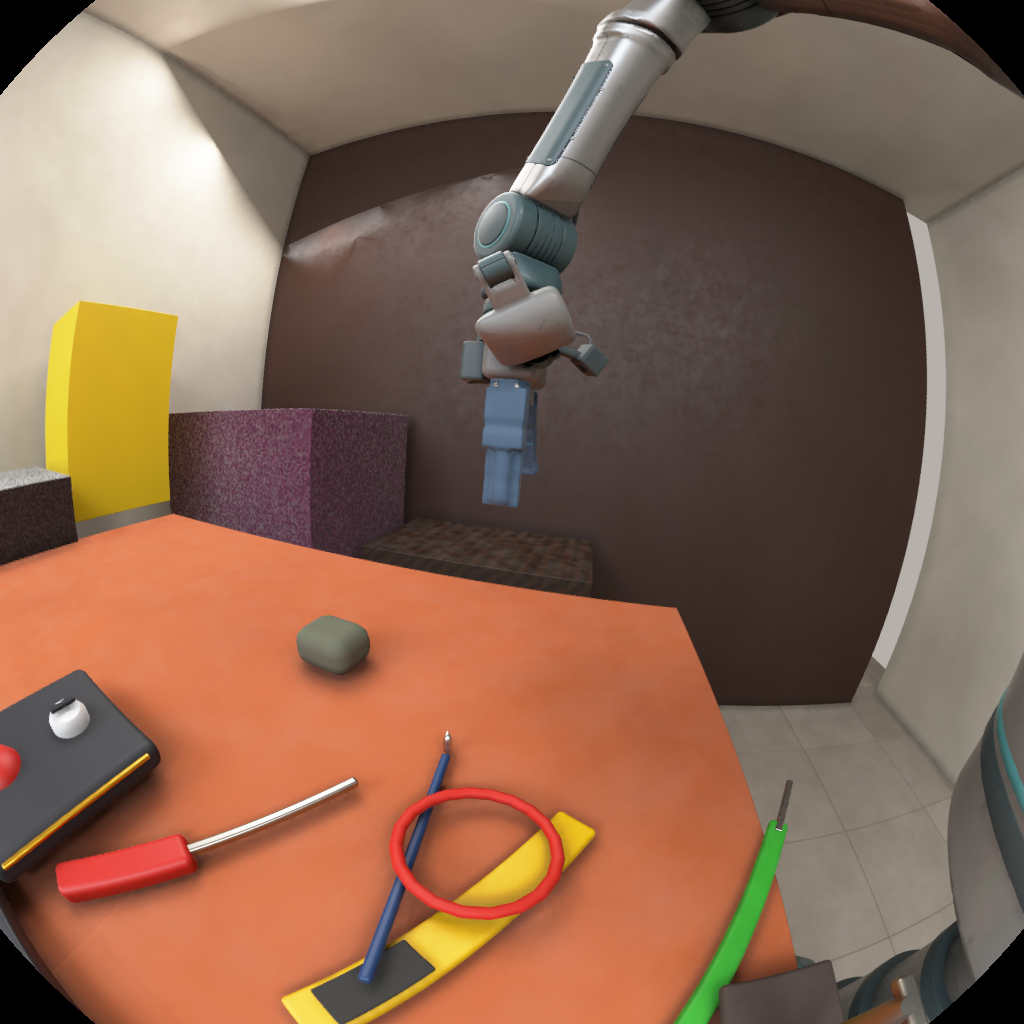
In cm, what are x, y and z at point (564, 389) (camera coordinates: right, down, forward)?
(16.4, -38.2, 119.4)

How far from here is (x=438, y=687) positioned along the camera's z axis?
0.981 ft

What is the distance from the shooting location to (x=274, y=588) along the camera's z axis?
16.82 inches

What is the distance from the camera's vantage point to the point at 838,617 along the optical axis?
112.6 centimetres

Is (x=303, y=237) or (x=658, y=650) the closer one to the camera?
(x=658, y=650)

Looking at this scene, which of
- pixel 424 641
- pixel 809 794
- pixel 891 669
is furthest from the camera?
pixel 891 669

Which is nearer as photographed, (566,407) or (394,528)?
(566,407)

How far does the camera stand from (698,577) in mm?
1217

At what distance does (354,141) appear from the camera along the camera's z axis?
1126 millimetres

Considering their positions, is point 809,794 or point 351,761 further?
point 809,794

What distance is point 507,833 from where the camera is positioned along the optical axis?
16.8 centimetres

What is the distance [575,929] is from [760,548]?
1.324 metres

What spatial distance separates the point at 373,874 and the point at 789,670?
5.349ft

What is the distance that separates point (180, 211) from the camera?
2.387ft

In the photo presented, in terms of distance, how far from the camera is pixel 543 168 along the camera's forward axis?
0.251m

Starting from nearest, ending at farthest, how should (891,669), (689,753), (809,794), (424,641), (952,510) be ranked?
(689,753) → (424,641) → (809,794) → (952,510) → (891,669)

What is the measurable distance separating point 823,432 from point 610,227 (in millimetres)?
989

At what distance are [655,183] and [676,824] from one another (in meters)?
1.602

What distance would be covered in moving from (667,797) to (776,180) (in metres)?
1.793

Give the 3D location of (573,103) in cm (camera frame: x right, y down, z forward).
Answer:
(5.3, -35.5, 21.2)

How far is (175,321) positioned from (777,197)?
1941 millimetres

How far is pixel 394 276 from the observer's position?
122.3 centimetres

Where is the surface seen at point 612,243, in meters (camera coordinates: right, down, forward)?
(0.328, -0.877, 1.067)
